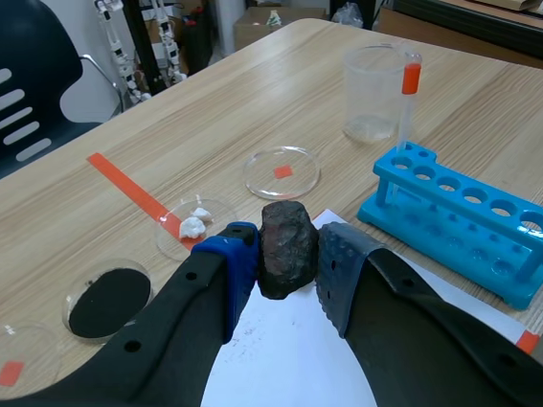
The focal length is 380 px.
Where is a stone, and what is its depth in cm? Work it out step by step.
Pixel: (287, 234)
Endpoints: (287, 294), (290, 202)
Size in pixels = √((290 - 287)² + (294 - 202)²) = 92 px
Physical size ≈ 3.8 cm
Distance = focal length × physical size / size in pixels = 380 × 3.8 / 92 = 15.7 cm
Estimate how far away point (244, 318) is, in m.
0.337
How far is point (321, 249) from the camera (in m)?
0.146
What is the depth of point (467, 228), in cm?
35.5
